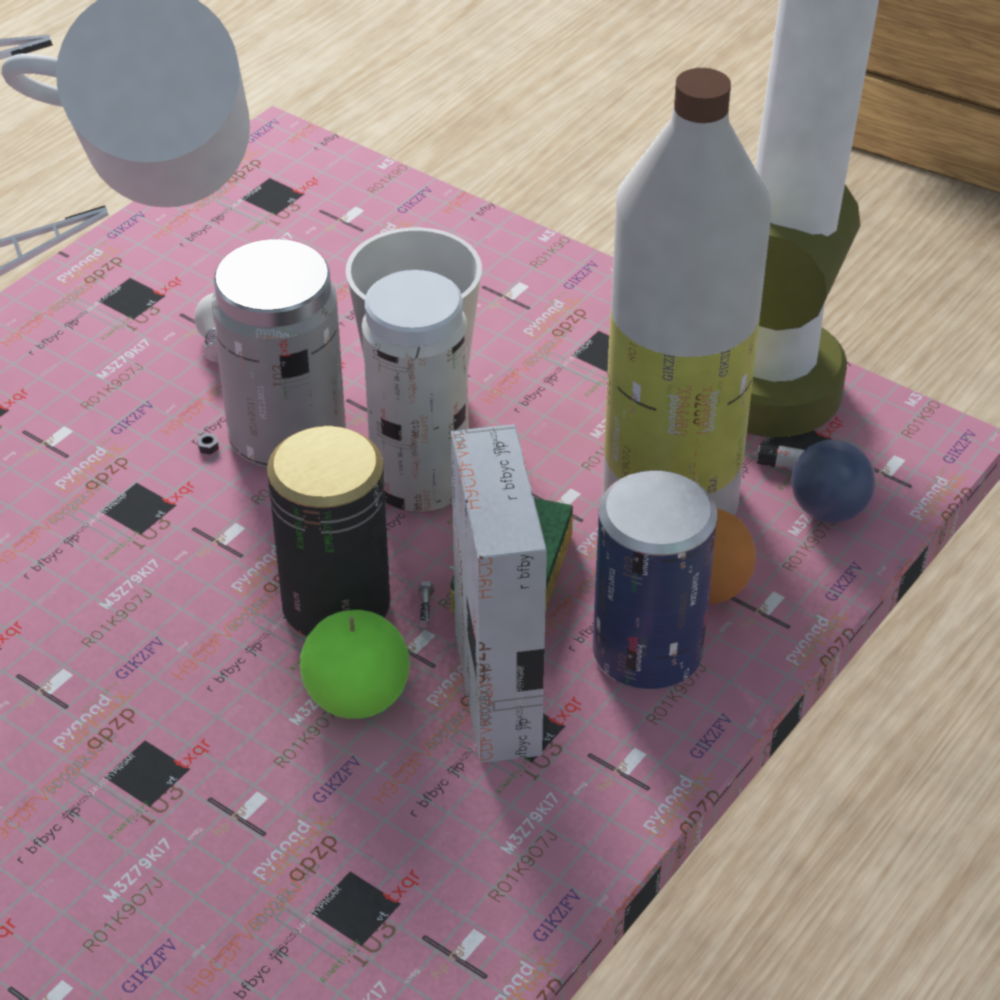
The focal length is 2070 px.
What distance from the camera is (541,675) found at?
1134mm

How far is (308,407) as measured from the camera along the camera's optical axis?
131.5 cm

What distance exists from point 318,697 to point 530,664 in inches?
5.20

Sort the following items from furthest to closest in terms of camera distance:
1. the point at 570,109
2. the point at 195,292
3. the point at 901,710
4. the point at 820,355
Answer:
the point at 570,109, the point at 901,710, the point at 195,292, the point at 820,355

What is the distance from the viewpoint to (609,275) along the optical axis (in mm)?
1499

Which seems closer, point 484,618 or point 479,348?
point 484,618

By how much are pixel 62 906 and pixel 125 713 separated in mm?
135

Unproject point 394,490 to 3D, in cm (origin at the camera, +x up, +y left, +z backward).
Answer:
(0.6, 6.7, -130.9)

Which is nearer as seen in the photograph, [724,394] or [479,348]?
[724,394]

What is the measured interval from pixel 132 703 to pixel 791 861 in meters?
1.12

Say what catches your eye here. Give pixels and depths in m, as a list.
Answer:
- box (499,591): 1.082 m
- bolt (425,602): 1.258 m

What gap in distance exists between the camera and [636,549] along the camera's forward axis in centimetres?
113.6

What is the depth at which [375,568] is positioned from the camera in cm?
121.5

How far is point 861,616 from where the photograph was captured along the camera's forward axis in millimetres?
1261

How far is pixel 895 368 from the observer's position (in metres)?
2.73

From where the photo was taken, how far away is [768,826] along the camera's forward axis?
2.20 meters

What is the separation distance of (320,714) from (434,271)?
32.5cm

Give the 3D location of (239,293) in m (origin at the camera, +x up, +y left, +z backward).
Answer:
(0.126, 0.159, -1.268)
